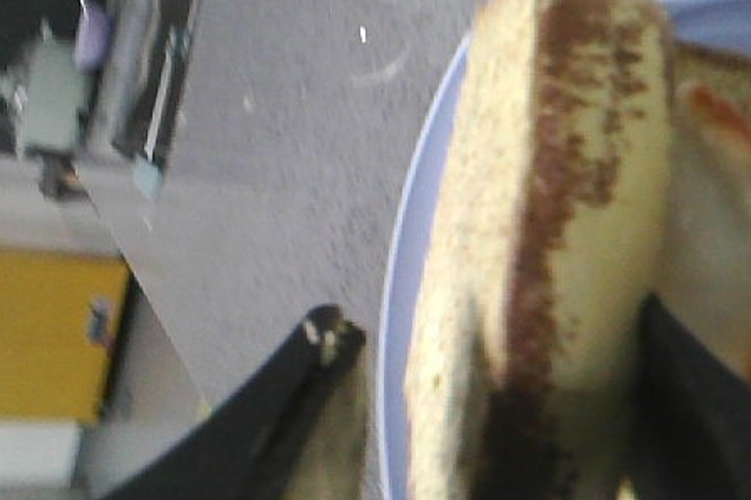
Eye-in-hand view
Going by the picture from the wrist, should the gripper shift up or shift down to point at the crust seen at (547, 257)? Up
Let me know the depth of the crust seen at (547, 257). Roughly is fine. 10 cm
